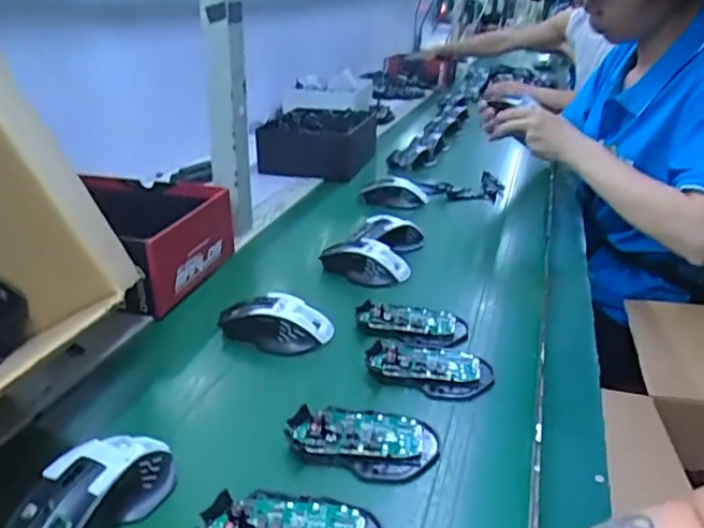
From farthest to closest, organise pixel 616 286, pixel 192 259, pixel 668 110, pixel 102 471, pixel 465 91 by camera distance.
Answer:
pixel 465 91 > pixel 616 286 > pixel 668 110 > pixel 192 259 > pixel 102 471

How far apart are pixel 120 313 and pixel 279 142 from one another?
561mm

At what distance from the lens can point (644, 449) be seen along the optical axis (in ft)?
2.617

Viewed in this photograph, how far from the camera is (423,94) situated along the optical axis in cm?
194.8

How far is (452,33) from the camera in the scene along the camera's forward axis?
2630mm

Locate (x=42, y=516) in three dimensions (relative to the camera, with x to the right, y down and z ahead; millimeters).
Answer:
(-195, 160, 385)

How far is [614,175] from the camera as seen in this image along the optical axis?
793 mm

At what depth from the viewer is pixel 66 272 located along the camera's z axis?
46.0 centimetres

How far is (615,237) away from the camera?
971mm

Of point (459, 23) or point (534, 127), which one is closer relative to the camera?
point (534, 127)

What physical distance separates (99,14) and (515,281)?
2.336ft

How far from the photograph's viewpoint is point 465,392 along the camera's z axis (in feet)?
1.768

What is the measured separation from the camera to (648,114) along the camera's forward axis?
88.4cm

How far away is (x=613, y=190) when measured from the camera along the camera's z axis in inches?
30.37

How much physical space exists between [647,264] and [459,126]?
0.647 metres

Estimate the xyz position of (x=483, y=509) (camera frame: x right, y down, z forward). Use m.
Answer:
(0.095, 0.176, 0.430)

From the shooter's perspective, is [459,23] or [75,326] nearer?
[75,326]

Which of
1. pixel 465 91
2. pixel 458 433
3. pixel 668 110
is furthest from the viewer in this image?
pixel 465 91

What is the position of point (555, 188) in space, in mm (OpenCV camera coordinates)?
(394, -146, 1156)

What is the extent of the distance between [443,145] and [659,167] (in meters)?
0.539

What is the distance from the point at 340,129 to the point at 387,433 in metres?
0.855

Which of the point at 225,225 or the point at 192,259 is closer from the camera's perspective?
the point at 192,259

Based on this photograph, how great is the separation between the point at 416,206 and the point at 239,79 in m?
0.361
